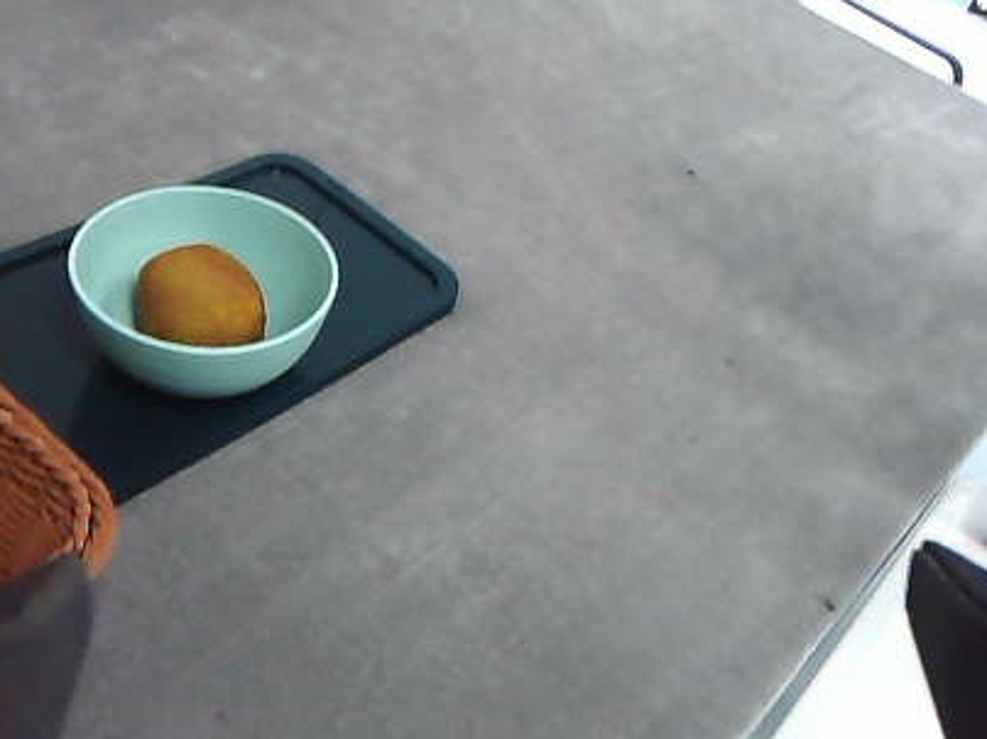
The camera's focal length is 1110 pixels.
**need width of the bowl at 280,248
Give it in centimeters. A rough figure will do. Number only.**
12

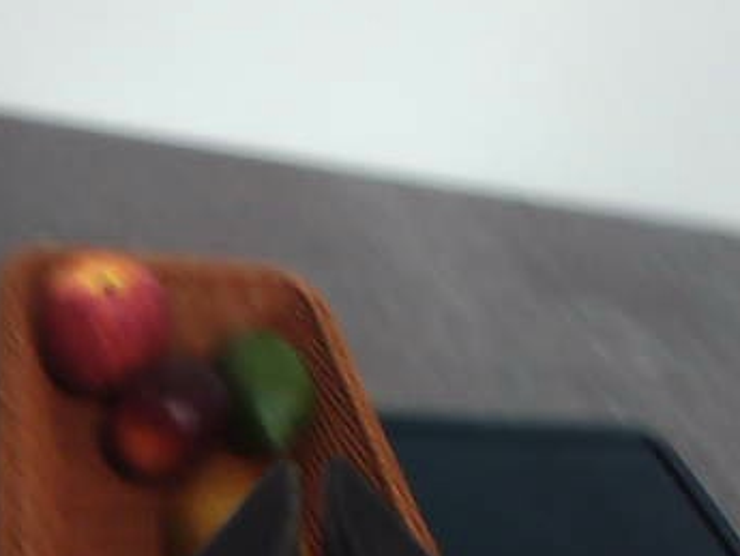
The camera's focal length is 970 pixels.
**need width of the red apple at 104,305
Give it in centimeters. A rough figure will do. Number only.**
7

